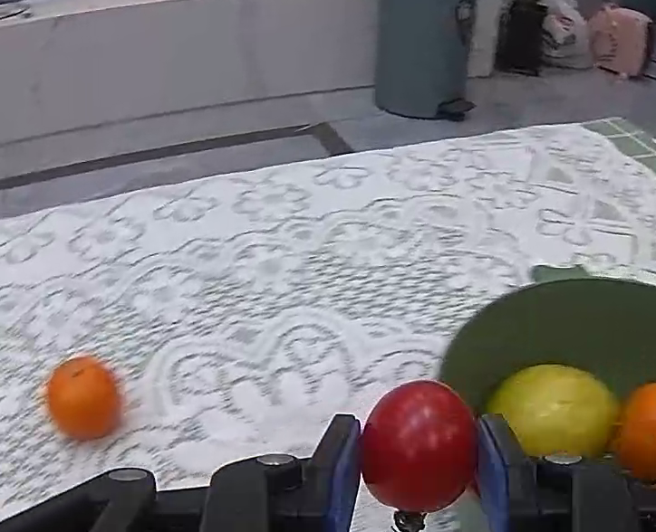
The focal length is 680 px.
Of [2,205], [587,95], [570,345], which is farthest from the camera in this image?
[587,95]

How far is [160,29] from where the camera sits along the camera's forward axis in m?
1.58

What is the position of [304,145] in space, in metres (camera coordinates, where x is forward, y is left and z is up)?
(1.590, 0.058, 0.286)

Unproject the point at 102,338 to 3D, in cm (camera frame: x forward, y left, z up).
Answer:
(41.4, 14.5, -4.6)

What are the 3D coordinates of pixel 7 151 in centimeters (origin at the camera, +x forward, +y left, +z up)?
(154.7, 81.1, 28.2)

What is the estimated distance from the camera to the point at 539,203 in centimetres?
56.3

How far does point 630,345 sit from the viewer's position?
0.34m

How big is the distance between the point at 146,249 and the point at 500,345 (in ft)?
0.94

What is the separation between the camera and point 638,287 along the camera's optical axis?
1.088 feet

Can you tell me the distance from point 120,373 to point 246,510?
0.32 m

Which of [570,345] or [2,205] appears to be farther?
[2,205]

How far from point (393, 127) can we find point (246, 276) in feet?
4.23

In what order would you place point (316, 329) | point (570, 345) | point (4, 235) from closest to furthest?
point (570, 345), point (316, 329), point (4, 235)

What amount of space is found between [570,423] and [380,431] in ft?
0.59

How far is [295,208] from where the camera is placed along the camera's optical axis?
544 millimetres

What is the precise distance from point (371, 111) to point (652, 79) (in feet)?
3.71

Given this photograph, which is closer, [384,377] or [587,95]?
[384,377]

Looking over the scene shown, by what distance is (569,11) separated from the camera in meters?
2.04

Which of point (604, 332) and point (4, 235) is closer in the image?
point (604, 332)

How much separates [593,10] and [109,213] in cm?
226.9

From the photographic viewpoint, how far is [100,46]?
1.54 m

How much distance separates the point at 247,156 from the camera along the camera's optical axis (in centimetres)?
153.6

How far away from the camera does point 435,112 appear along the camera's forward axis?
1.73 meters
